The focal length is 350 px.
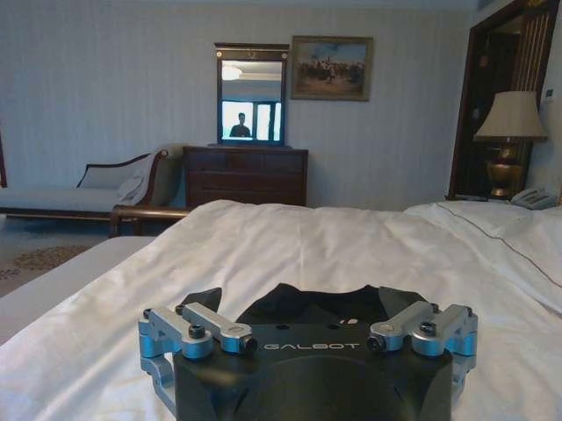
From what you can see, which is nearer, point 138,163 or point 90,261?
point 90,261

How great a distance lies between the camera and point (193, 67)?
345.6cm

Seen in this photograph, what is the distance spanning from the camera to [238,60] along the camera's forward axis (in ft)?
11.180

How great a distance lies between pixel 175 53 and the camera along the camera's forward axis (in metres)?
3.431

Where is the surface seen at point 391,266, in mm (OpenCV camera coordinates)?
(294, 139, 934)

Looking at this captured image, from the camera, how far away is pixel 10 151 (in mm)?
3669

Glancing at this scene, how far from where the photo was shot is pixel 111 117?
357.6 cm

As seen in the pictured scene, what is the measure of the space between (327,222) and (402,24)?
288.4 cm

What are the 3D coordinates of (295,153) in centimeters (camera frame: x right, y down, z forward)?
(11.9, -55.7, 316.3)

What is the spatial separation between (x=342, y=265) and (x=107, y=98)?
11.545ft

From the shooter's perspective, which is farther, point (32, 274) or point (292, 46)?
point (292, 46)

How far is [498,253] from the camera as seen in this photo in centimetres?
104.0

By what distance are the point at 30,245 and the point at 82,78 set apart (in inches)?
69.09

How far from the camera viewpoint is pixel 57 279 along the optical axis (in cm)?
119.8

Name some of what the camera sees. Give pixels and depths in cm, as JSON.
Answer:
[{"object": "shirt", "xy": [307, 303], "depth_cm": 64.6}]

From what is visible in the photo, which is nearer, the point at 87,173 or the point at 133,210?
the point at 133,210

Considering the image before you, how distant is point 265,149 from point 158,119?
49.80 inches

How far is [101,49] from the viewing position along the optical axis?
135.26 inches
